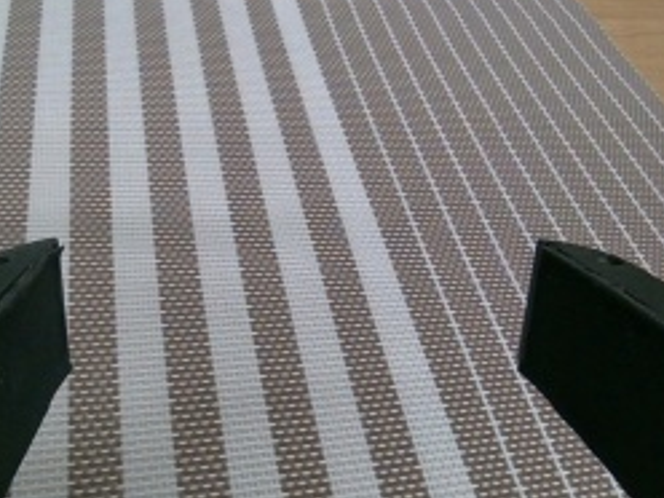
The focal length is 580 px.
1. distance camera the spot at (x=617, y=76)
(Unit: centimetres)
27.6 cm
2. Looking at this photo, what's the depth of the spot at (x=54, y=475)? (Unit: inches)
4.6 in
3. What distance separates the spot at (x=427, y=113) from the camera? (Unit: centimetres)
22.3 cm
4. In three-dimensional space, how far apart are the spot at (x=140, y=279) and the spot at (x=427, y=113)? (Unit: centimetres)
12.8 cm
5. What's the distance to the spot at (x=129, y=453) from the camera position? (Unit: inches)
4.9 in
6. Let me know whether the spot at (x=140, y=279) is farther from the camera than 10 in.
no
